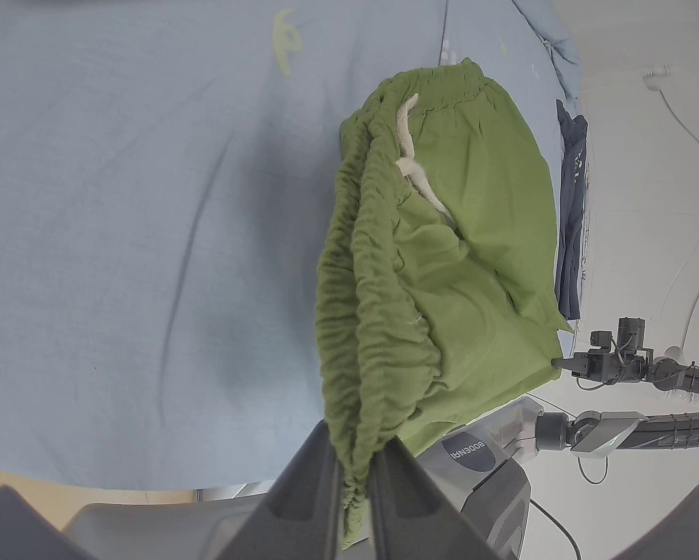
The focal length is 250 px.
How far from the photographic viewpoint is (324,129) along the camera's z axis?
13.8 cm

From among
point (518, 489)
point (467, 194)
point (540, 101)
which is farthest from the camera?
point (540, 101)

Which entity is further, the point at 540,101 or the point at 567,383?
the point at 567,383

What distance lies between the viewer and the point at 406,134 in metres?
0.128

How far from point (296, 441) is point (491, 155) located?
0.258 meters

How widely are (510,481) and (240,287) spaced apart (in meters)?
0.350

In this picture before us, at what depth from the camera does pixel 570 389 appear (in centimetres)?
58.6

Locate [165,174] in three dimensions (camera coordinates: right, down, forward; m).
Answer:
(-0.084, -0.049, 0.096)

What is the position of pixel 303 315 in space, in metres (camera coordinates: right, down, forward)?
(-0.026, 0.020, 0.142)

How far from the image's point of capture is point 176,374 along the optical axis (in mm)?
105

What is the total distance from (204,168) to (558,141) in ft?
2.471

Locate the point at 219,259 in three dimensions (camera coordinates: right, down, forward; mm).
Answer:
(-62, -10, 114)

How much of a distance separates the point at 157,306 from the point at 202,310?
2.1 cm

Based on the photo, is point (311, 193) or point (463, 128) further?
point (463, 128)

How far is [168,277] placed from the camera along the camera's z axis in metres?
0.101

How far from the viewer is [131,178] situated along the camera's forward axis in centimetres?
8.7

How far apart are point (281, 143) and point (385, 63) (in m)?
0.116

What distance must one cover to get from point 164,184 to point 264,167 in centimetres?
5.0

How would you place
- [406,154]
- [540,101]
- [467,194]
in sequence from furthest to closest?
[540,101] > [467,194] > [406,154]

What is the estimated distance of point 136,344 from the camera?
0.308ft

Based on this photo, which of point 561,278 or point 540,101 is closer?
point 540,101

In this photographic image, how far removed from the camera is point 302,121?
0.428 feet

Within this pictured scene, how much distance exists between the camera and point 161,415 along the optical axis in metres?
0.101
